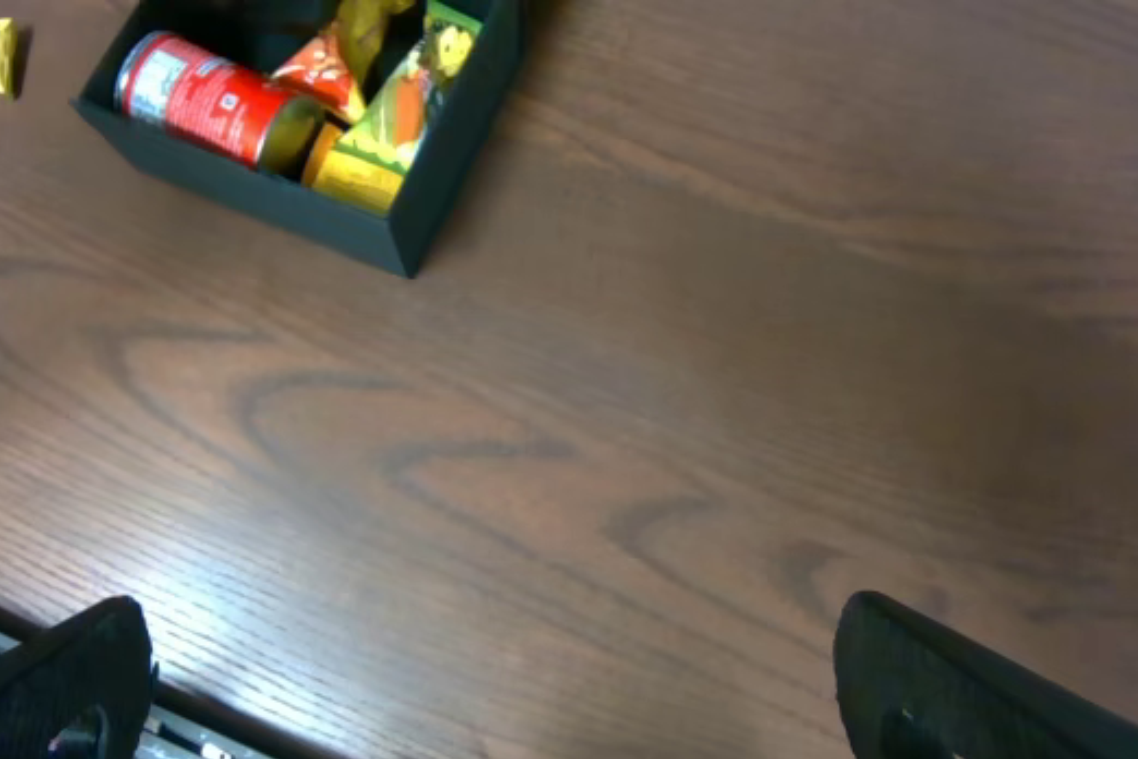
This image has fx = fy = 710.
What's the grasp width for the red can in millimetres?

48 mm

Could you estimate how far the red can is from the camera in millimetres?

395 mm

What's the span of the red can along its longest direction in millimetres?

108 mm

